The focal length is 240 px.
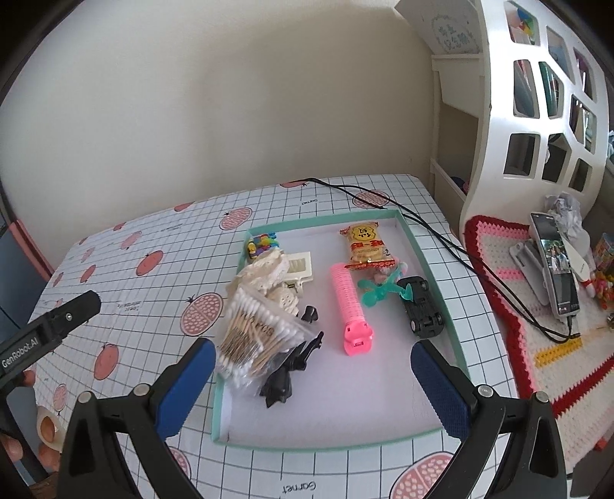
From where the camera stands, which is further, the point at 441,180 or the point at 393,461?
the point at 441,180

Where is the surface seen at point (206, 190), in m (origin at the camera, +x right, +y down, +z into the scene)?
(-0.299, -0.226, 0.596)

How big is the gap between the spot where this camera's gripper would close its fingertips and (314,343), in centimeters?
9.4

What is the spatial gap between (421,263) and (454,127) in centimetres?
42.1

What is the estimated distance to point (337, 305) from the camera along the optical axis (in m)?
0.269

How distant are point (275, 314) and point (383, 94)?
1.691ft

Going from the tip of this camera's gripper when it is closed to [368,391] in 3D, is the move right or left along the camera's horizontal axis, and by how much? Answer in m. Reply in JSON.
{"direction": "right", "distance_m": 0.053}

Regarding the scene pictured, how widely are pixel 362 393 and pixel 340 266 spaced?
0.468 feet

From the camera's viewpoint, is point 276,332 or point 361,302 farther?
point 361,302

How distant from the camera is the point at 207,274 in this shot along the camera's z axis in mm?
341

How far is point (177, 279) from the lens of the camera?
0.346 meters

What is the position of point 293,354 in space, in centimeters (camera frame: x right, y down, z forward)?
(-1.6, 7.6, 20.4)

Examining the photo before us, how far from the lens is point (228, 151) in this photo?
20.36 inches

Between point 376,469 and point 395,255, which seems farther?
point 395,255

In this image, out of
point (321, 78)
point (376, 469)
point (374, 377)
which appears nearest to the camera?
point (376, 469)

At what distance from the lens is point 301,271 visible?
11.00 inches

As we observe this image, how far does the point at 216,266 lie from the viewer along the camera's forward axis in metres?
0.351

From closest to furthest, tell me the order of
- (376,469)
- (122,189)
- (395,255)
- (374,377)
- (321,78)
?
(376,469), (374,377), (395,255), (321,78), (122,189)

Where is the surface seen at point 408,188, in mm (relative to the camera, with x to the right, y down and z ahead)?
(194, -165, 427)

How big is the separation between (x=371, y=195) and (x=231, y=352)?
0.368m

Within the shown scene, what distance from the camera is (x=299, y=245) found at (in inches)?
13.53

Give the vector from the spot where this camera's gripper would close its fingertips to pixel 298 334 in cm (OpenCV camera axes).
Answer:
(-1.2, 1.6, 5.9)

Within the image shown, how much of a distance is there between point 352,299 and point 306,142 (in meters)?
0.433

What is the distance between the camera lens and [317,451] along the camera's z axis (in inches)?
6.03

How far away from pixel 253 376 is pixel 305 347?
57 mm

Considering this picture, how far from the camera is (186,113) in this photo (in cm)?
42.8

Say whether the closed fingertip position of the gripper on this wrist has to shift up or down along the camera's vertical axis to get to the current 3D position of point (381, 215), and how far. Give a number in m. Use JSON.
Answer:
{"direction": "up", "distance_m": 0.118}
